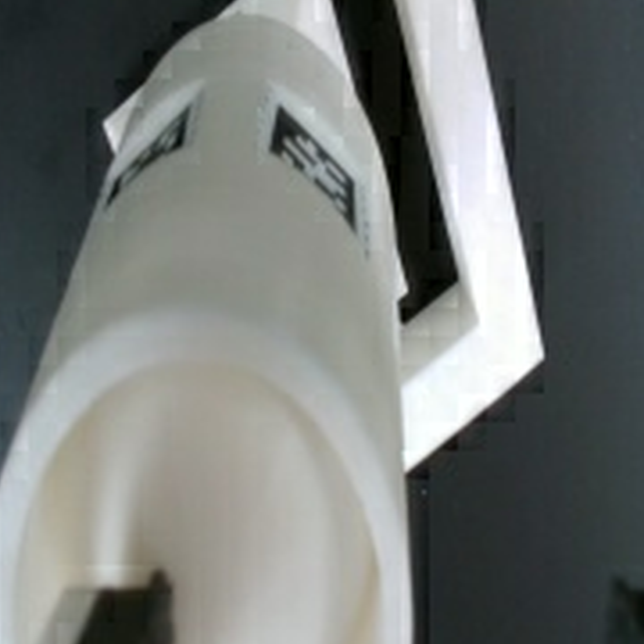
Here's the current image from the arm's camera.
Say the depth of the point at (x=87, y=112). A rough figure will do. 22 centimetres.
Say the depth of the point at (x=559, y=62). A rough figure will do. 22 centimetres.
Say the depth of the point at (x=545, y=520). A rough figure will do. 26 centimetres.
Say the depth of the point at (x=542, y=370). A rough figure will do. 25 centimetres.
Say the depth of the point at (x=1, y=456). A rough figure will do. 25 centimetres.
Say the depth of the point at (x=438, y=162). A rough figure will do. 21 centimetres.
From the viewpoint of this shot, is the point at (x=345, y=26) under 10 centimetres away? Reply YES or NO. NO.
